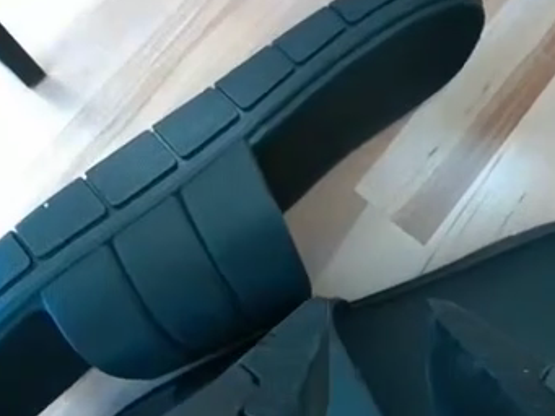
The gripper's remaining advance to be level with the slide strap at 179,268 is 4.5 centimetres.
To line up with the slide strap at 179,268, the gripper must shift left.
